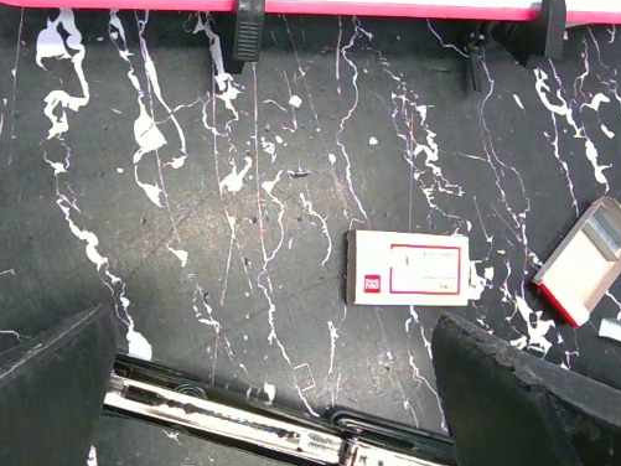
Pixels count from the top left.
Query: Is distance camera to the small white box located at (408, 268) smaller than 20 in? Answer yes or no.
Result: Yes.
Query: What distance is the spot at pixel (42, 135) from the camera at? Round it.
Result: From the viewpoint of this photo, the spot at pixel (42, 135) is 10 in away.
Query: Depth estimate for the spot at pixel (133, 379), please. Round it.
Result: The depth at the spot at pixel (133, 379) is 9 in.
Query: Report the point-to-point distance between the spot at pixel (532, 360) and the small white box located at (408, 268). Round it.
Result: As the crow flies, the spot at pixel (532, 360) to the small white box located at (408, 268) is 7 in.
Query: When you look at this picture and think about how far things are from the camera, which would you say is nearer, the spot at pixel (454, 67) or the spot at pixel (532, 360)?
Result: The nearer to the camera, of the spot at pixel (454, 67) and the spot at pixel (532, 360), is the spot at pixel (532, 360).
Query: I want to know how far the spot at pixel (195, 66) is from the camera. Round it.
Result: The estimated depth of the spot at pixel (195, 66) from the camera is 11 in.
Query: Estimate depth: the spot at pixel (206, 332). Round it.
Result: The spot at pixel (206, 332) lies at roughly 10 in from the camera.
